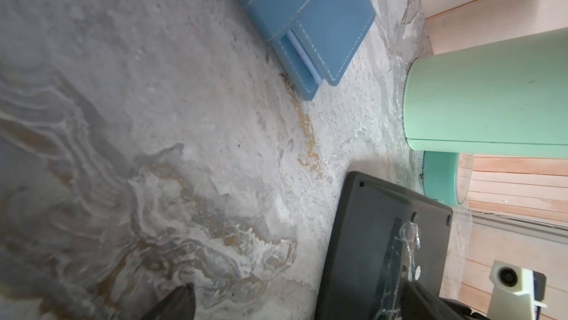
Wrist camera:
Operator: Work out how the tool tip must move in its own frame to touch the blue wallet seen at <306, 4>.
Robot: 0.5 cm to the right, 10.5 cm up and 7.2 cm forward
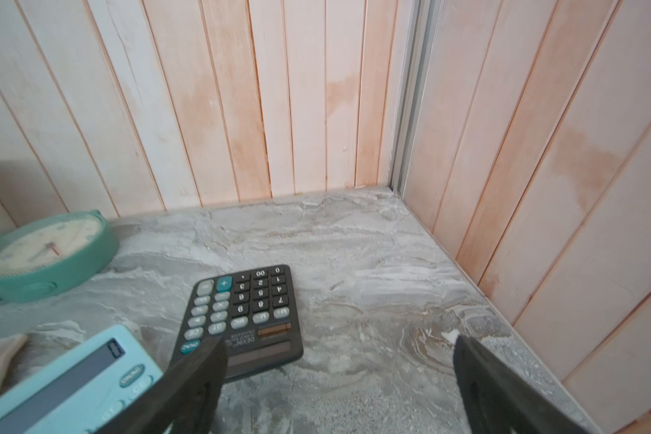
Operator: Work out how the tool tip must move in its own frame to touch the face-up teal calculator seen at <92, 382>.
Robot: 21.5 cm to the left, 13.2 cm down and 6.4 cm forward
